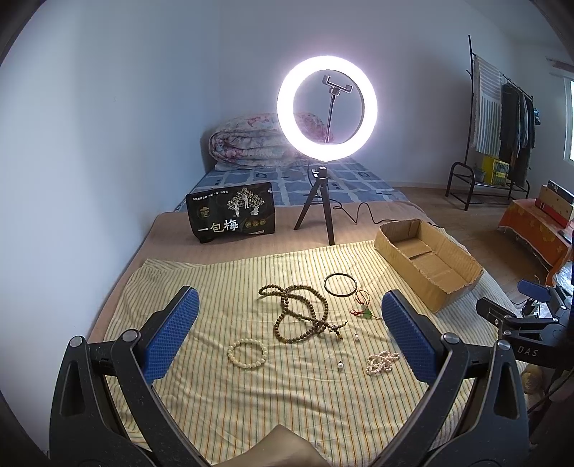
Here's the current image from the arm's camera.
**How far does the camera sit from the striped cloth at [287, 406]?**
about 9.1 inches

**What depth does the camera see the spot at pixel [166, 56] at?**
about 22.9 inches

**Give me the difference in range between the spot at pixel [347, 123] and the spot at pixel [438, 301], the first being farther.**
about 52.9 inches

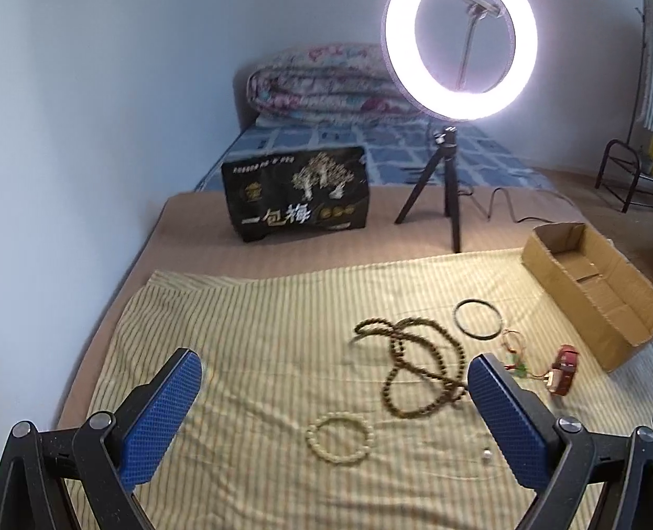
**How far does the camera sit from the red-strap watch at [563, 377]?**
about 10.3 inches

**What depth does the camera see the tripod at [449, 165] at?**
about 18.6 inches

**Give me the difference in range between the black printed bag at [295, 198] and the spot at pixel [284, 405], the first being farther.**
about 7.8 inches

